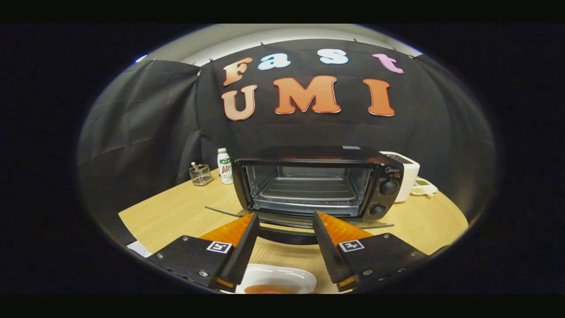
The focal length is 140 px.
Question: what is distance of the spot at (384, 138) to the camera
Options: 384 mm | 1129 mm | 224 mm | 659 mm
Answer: 659 mm

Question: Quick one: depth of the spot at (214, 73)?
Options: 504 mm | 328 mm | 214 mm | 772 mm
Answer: 772 mm

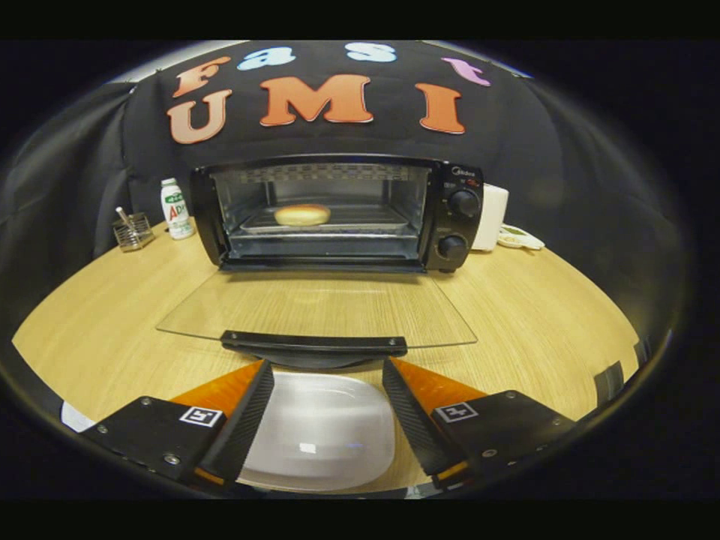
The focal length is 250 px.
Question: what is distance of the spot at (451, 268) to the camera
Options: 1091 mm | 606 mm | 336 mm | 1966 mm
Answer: 336 mm

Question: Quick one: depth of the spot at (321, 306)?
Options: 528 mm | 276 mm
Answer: 276 mm

